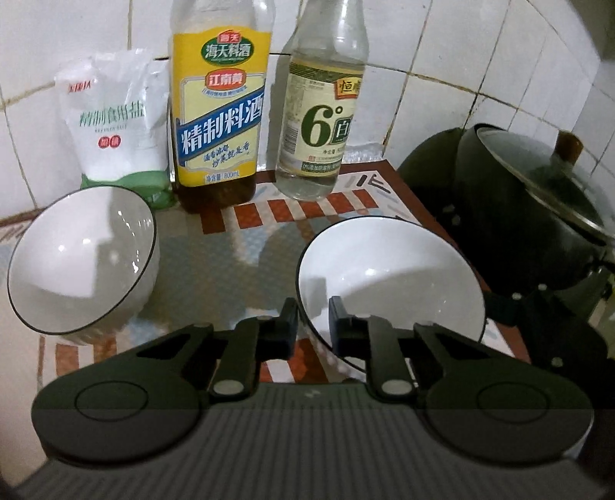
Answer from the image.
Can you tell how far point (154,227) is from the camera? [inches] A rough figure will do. ~6 in.
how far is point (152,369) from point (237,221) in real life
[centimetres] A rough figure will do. ~20 cm.
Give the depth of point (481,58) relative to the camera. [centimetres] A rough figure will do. ~30 cm.
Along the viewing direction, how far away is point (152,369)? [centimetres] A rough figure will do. ~6 cm.
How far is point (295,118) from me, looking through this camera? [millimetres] ~231 mm.
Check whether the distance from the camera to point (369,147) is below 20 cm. Nope.
